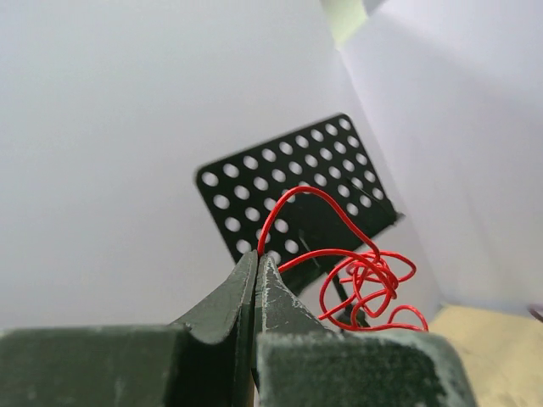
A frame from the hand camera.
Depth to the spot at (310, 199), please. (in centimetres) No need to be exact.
Depth: 65 centimetres.
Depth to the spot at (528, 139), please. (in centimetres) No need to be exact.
Depth: 74 centimetres.
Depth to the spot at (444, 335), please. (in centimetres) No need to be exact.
Depth: 95 centimetres.
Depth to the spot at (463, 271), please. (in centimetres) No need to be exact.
Depth: 102 centimetres.
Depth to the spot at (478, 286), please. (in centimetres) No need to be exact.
Depth: 99 centimetres.
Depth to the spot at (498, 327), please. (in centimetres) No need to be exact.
Depth: 88 centimetres.
